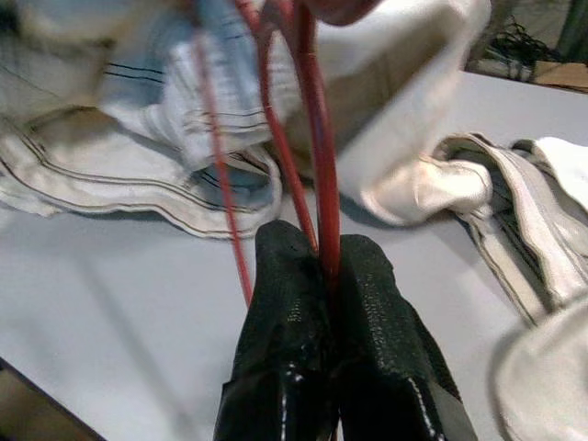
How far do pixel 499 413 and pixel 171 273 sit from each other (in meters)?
0.19

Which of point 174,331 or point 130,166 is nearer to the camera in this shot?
point 174,331

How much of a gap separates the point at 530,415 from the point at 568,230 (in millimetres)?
141

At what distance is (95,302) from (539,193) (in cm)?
30.1

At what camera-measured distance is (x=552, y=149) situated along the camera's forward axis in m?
0.29

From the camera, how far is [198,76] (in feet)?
0.76

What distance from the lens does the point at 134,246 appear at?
0.801 feet

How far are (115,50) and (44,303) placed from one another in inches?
6.97

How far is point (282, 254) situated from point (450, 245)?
22.5cm

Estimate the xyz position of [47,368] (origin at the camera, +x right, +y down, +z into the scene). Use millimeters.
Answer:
(-119, 73, 181)

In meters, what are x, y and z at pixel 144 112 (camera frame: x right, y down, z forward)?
(-0.109, -0.078, 0.274)

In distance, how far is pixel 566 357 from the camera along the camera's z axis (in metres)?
0.17

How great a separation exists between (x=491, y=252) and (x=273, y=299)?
24.1 cm

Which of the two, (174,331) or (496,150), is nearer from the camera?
(174,331)

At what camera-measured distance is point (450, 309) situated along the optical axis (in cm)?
22.7

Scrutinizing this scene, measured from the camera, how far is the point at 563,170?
277 millimetres

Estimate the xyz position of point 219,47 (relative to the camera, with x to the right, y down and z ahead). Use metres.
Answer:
(-0.043, -0.100, 0.219)

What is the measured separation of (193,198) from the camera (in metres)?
0.27

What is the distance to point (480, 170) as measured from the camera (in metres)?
0.29

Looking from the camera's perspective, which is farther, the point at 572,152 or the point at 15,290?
the point at 572,152

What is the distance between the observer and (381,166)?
265 millimetres
